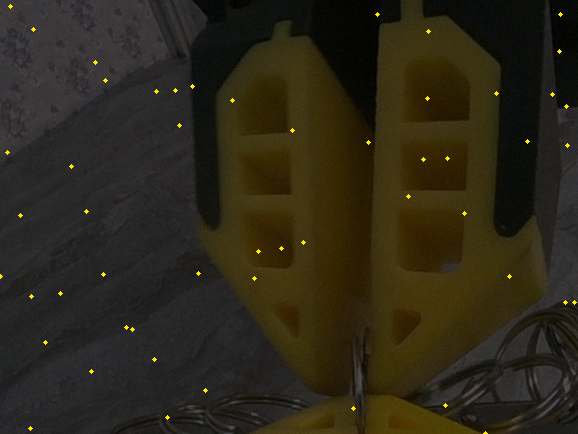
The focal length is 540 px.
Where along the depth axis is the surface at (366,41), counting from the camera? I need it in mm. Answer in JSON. {"answer_mm": 118}
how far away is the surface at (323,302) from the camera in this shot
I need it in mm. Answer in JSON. {"answer_mm": 93}
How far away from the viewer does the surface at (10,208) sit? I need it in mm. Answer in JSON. {"answer_mm": 572}
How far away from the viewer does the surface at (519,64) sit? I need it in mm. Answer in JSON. {"answer_mm": 75}
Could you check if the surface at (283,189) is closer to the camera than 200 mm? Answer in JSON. {"answer": true}
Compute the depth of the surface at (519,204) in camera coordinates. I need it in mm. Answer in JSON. {"answer_mm": 74}
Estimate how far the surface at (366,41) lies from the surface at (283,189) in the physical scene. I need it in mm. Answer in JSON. {"answer_mm": 42}
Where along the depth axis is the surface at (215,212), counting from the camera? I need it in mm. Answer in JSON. {"answer_mm": 102}
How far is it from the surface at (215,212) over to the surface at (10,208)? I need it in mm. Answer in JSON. {"answer_mm": 540}
